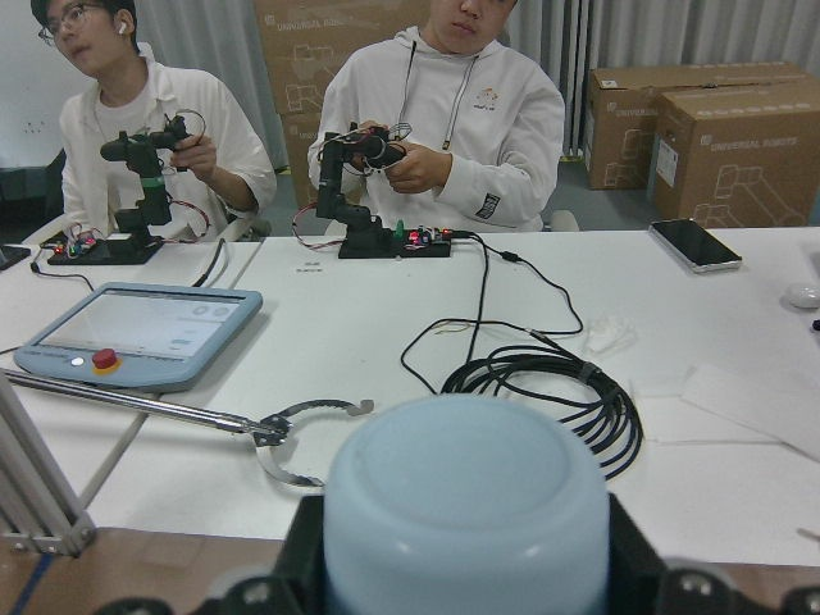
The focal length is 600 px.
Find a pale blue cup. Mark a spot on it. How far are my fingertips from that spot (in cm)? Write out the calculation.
Where the fingertips would meet: at (456, 522), depth ≈ 16.0 cm
Pale blue cup: at (468, 502), depth ≈ 11.0 cm
Ahead = object depth - fingertip depth = 11.0 - 16.0 = -5.0 cm
Right of the fingertips ≈ -0.2 cm
Down from the fingertips ≈ -2.2 cm
Distance = √(ahead² + right² + down²) = √((-5.0)² + (-0.2)² + (-2.2)²) = 5.5 cm
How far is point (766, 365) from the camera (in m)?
0.742
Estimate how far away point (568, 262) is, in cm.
98.2
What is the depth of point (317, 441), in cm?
69.6
